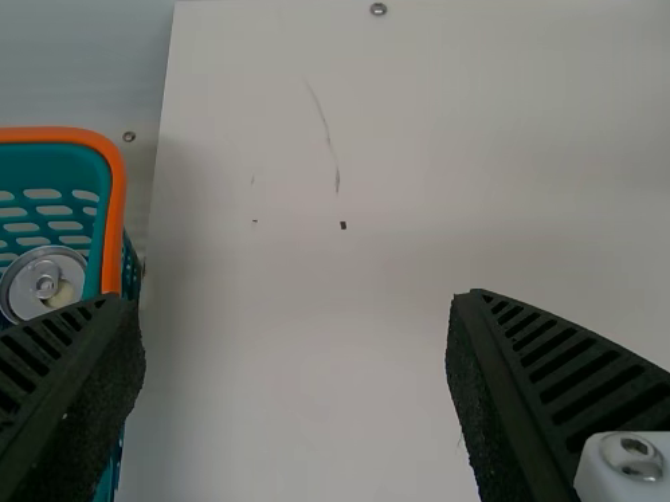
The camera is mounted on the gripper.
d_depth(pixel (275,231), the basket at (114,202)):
7 centimetres
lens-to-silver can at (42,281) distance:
31 centimetres
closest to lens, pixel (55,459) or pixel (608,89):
pixel (55,459)
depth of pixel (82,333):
10 centimetres
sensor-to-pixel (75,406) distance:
8 centimetres
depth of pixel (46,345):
10 centimetres
